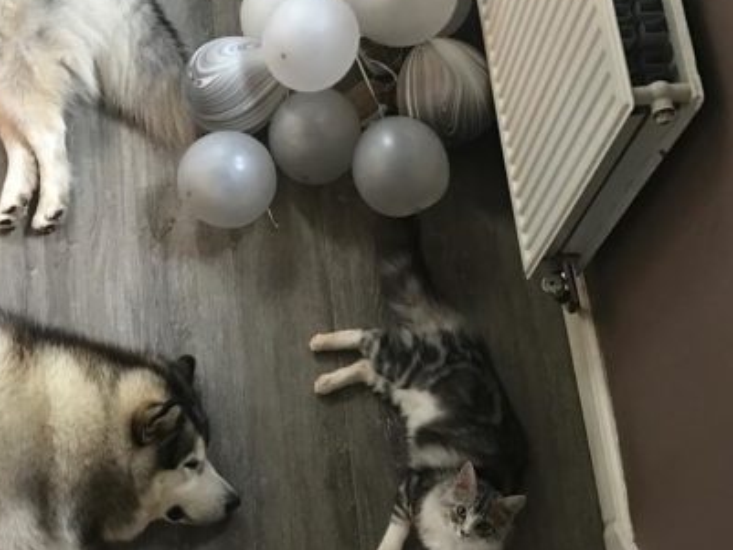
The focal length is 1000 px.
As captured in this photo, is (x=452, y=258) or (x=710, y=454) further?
(x=452, y=258)

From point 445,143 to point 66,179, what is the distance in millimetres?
929

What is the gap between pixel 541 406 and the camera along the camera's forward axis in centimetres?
233

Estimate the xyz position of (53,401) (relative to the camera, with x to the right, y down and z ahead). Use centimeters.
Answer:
(-63, 25, 197)

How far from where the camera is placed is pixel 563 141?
1985 millimetres

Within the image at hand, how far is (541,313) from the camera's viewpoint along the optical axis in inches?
95.5

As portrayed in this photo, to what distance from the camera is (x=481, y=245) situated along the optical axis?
2.48 meters

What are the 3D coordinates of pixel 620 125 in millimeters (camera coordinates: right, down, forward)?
(412, -243, 1713)

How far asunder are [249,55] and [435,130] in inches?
18.6

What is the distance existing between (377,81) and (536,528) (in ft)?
3.67

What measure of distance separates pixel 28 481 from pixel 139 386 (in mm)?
291

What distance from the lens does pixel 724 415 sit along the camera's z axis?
5.68 feet

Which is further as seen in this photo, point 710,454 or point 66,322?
point 66,322

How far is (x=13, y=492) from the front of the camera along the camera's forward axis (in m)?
1.90

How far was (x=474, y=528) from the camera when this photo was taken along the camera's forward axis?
6.71 ft

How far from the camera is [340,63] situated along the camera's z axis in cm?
226

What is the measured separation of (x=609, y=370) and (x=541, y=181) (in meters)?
0.44

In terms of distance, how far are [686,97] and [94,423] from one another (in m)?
1.24

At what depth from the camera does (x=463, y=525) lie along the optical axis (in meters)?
2.04

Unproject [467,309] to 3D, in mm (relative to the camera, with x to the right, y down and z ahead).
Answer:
(235, 84, 2415)
